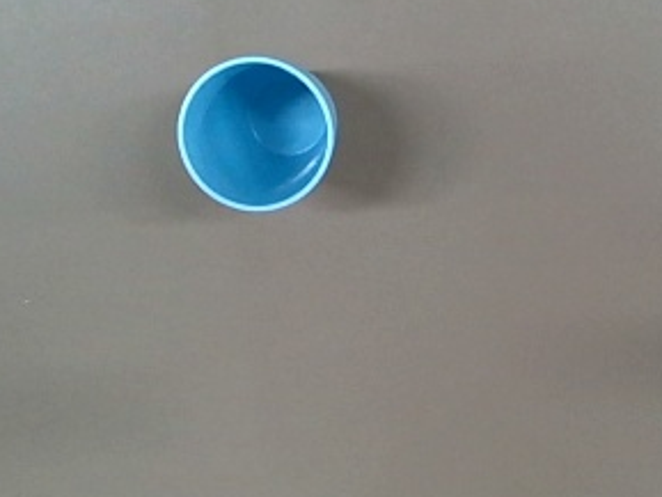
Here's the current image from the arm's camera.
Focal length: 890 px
* **true distance the point at (280, 239) to the point at (440, 62):** 149 millimeters
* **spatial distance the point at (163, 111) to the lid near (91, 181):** Lid not visible
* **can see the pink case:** No
* **range to the point at (489, 411):** 578 millimeters
